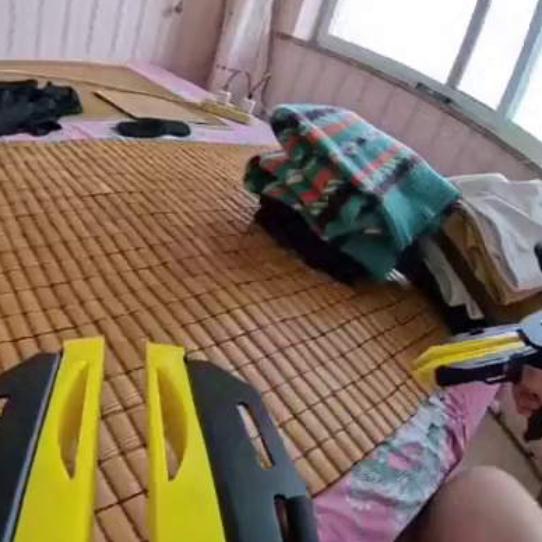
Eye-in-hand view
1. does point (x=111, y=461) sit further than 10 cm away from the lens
Yes.
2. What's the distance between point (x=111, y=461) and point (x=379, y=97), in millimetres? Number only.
1938
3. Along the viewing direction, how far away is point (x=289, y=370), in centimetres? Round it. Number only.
48
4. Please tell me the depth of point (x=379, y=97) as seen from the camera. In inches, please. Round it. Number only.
72
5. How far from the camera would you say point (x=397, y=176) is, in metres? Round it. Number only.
0.74
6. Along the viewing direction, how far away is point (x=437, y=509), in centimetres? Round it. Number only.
42
